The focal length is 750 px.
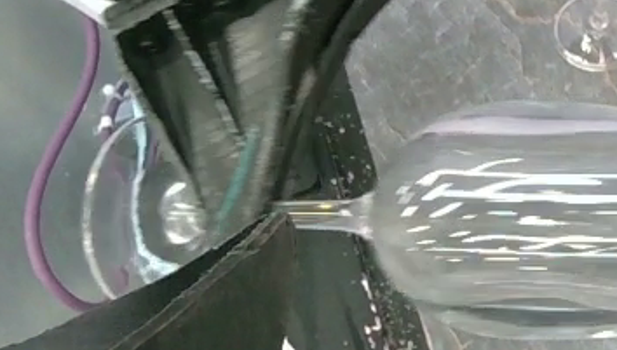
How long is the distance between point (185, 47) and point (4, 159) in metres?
0.40

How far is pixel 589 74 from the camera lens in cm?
51.6

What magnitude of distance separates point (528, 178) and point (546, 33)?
1.237 feet

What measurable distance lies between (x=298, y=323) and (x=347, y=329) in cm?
3.2

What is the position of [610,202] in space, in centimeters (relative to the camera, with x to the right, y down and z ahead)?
(7.8, 0.8, 18.4)

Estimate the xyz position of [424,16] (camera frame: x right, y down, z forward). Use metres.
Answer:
(0.089, -0.121, 0.568)

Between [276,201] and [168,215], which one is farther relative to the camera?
[168,215]

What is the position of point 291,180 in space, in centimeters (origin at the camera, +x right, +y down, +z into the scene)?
(-0.4, 0.2, 25.6)

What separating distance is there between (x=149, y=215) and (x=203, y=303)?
462 mm

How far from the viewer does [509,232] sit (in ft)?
0.64

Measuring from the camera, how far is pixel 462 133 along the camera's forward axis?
20.9 centimetres

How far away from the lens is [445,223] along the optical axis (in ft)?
0.67

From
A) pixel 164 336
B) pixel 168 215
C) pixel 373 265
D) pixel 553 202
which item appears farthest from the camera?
pixel 168 215

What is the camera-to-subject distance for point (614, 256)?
18.4 cm

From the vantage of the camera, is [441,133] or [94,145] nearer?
[441,133]

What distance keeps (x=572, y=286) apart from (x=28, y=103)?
515mm

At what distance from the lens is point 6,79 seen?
0.63m

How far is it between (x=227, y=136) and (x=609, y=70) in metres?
0.36

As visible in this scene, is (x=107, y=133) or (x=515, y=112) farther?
(x=107, y=133)

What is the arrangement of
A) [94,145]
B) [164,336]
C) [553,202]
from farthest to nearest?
[94,145], [553,202], [164,336]

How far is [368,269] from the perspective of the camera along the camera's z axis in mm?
506

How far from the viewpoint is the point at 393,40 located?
0.57m

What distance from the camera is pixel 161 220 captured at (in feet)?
1.82
